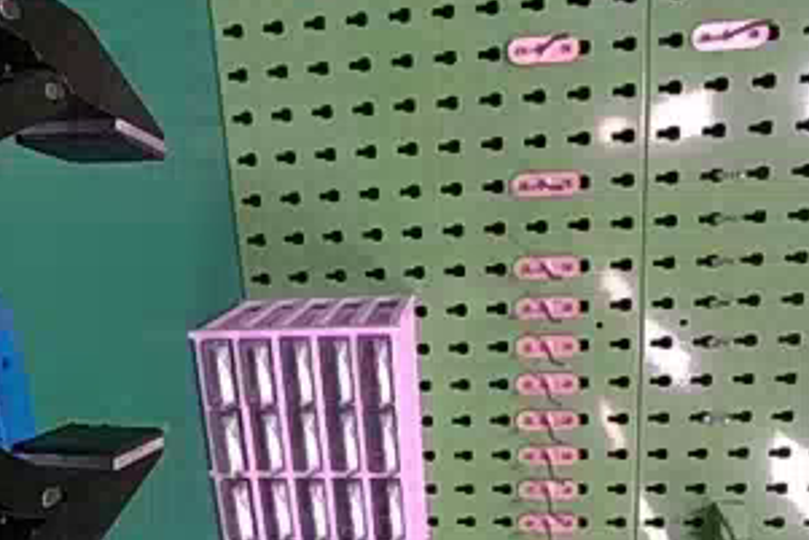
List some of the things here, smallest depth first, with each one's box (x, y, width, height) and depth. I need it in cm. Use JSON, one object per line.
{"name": "pink pegboard hook", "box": [691, 19, 86, 32], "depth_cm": 62.5}
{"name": "pink pegboard hook", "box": [508, 32, 78, 35], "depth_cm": 64.6}
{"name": "pink pegboard hook", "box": [511, 172, 78, 27], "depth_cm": 68.2}
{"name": "pink pegboard hook", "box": [513, 255, 76, 27], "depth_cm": 70.4}
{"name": "pink pegboard hook", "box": [516, 296, 70, 26], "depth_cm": 71.1}
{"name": "pink pegboard hook", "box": [516, 333, 67, 30], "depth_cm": 72.3}
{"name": "pink pegboard hook", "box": [516, 373, 65, 25], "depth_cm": 73.6}
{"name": "pink pegboard hook", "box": [516, 411, 65, 22], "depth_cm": 74.7}
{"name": "pink pegboard hook", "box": [519, 446, 62, 21], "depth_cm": 75.7}
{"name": "pink pegboard hook", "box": [519, 481, 59, 19], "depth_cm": 76.7}
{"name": "pink pegboard hook", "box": [519, 513, 62, 22], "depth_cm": 77.7}

